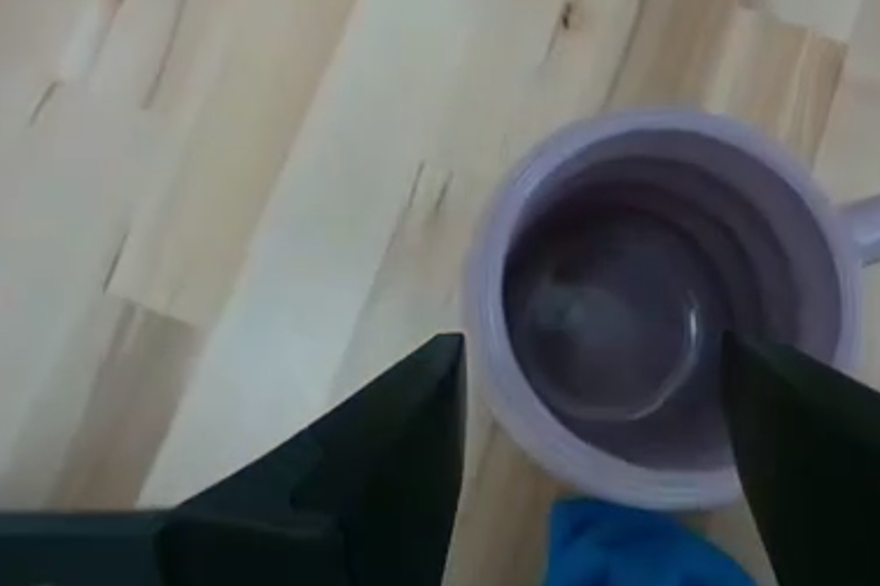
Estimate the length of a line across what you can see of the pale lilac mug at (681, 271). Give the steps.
Physical size ~ 8.2 cm
Opposite edges: (538, 459), (777, 146)
Apparent size = sqrt((777 - 538)**2 + (459 - 146)**2) = 394 px
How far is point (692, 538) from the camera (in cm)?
21.4
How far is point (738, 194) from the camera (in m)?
0.173
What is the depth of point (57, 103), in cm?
26.1
